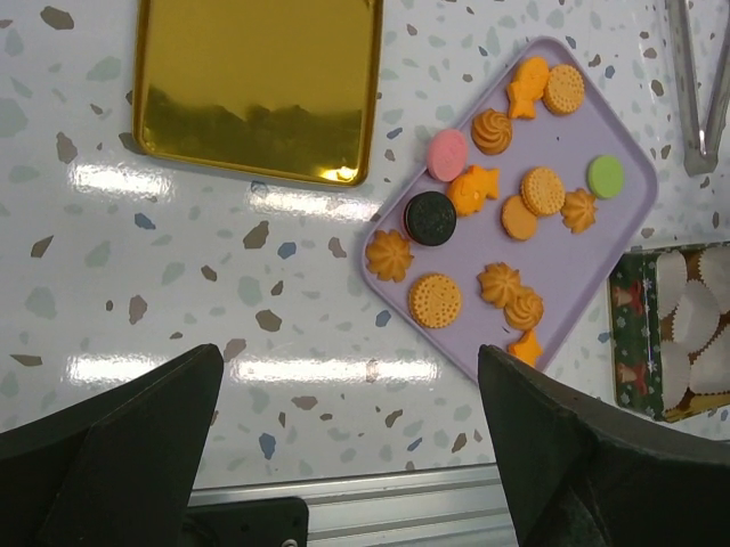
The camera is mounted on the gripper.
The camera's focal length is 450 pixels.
Q1. With the gripper camera fixed, should the cookies be shifted right or left to centre it horizontally?
[a] left
[b] right
A1. a

Q2. Given the fingertips' 80 centimetres straight-line range, does the lilac tray at (x=584, y=268) lie in range?
[a] Yes
[b] No
A2. a

